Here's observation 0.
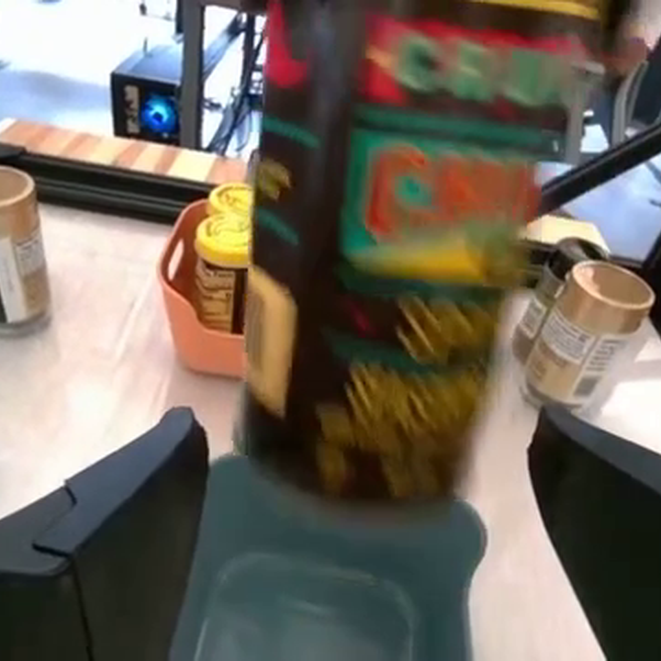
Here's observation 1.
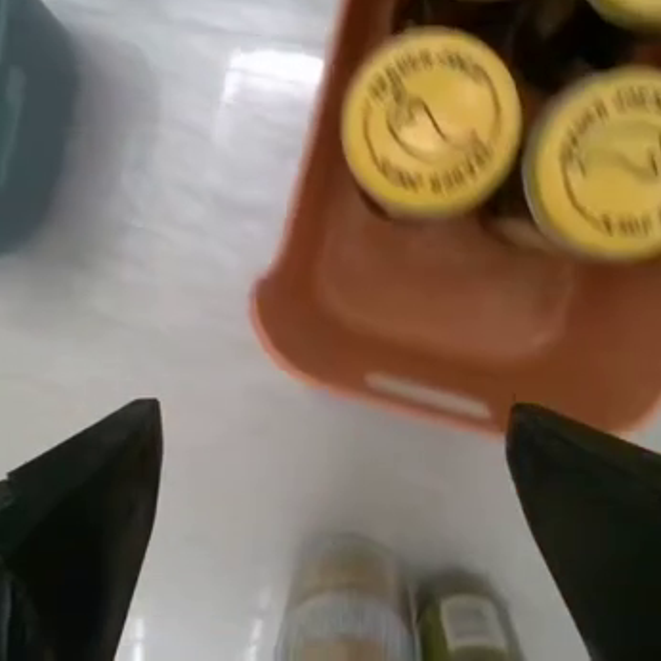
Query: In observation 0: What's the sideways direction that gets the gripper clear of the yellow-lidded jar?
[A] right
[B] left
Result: [A] right
